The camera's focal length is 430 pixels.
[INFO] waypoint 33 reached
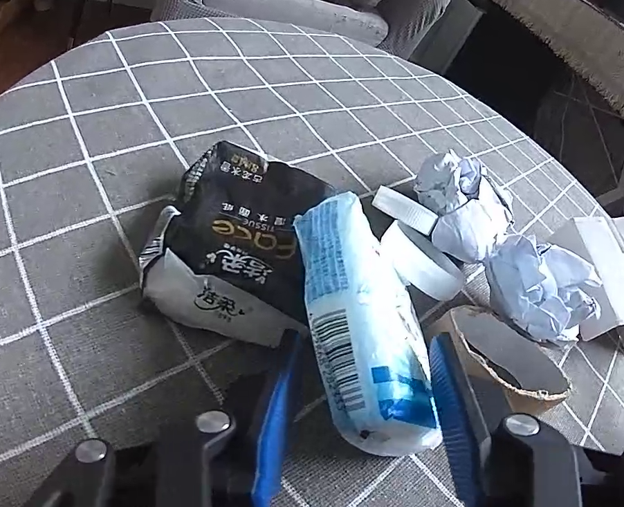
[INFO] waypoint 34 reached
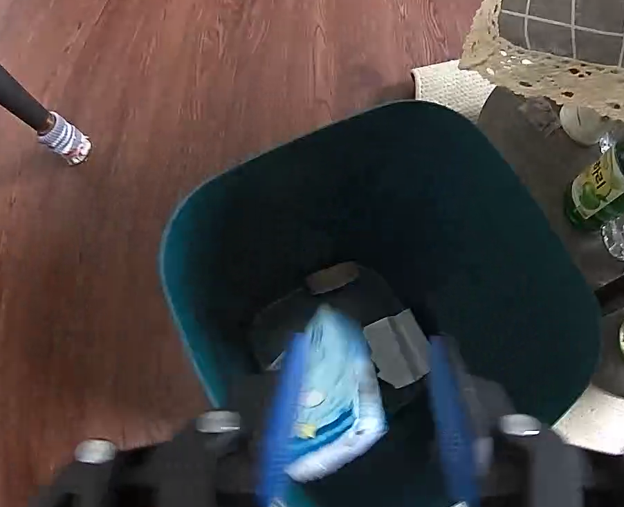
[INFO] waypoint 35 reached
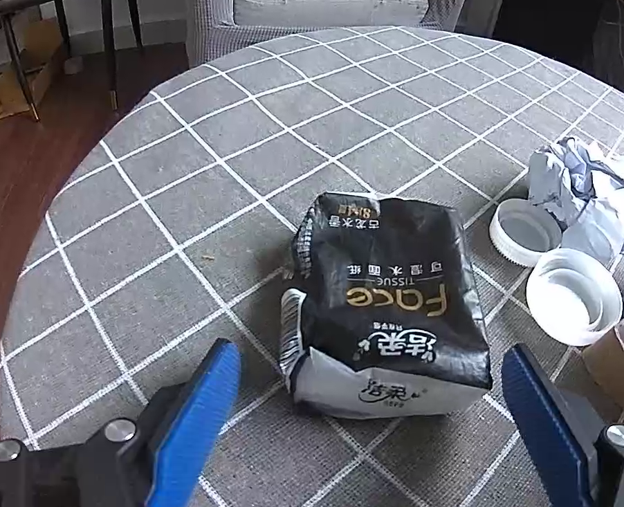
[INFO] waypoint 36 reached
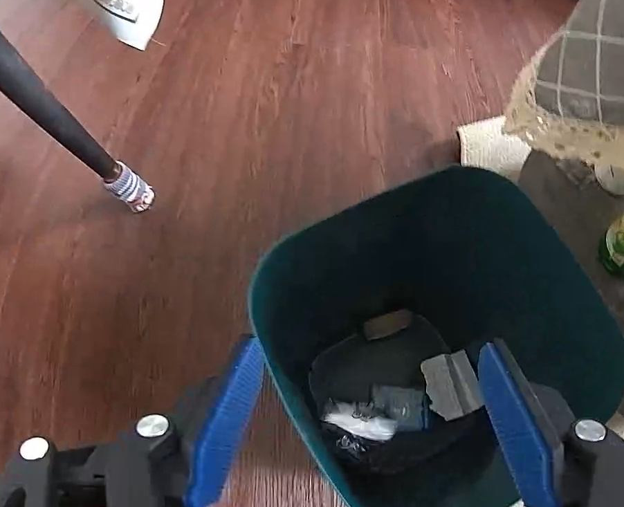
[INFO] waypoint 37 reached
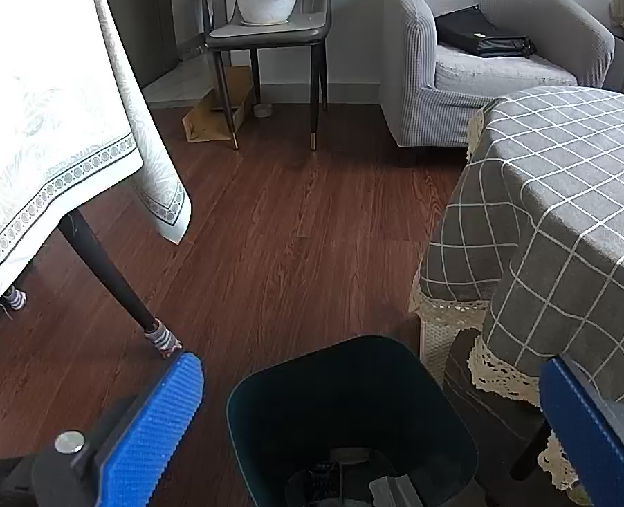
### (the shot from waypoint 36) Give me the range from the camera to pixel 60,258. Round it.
Approximately 0.61 meters.

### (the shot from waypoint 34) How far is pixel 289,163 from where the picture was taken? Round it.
Approximately 0.26 meters.

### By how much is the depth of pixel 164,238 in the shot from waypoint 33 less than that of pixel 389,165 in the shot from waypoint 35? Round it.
0.06 meters.

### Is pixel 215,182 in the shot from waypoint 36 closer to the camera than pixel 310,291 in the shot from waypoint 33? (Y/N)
N.

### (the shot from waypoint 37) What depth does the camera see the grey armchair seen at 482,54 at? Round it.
Approximately 1.17 meters.

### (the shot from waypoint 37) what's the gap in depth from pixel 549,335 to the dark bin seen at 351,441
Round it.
Approximately 0.36 meters.

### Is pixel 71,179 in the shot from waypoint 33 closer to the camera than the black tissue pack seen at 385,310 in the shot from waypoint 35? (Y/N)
N.

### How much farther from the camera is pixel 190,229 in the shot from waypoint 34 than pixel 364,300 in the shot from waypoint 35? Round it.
0.12 meters.

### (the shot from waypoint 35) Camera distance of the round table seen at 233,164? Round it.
Approximately 0.19 meters.

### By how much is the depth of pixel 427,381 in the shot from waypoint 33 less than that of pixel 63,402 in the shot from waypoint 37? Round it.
0.64 meters.

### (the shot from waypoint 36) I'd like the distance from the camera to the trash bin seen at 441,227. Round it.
Approximately 0.36 meters.

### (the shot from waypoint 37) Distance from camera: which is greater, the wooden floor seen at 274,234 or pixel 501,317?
The wooden floor seen at 274,234.

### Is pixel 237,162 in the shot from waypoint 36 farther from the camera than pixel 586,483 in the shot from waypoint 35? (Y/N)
Y.

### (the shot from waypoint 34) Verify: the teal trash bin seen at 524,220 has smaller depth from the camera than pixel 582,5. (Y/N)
N.

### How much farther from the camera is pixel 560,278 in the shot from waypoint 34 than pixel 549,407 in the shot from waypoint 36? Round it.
0.16 meters.

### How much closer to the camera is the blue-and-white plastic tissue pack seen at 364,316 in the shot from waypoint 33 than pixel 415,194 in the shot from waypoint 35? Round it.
0.08 meters.

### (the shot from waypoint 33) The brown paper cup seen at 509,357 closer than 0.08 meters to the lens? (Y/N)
N.

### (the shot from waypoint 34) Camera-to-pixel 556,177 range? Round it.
Approximately 0.42 meters.

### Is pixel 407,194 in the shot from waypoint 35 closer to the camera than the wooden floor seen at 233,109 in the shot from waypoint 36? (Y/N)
Y.

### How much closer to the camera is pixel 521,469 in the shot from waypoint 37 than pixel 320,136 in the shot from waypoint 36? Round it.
0.24 meters.

